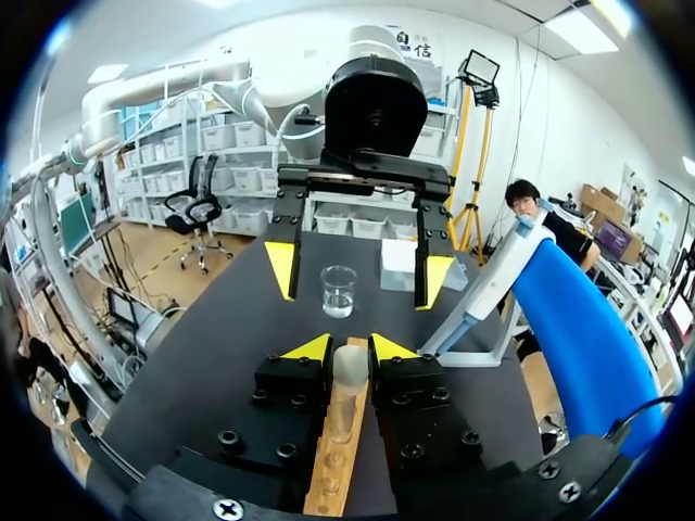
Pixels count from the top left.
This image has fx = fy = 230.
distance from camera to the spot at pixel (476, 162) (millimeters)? 1907
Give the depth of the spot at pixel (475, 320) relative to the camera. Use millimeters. 223
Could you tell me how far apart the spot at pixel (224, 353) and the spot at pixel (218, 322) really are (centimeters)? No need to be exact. 8
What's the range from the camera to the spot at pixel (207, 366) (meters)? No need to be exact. 0.29
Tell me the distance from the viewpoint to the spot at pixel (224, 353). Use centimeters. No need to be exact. 33
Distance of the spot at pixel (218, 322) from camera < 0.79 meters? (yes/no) Yes.
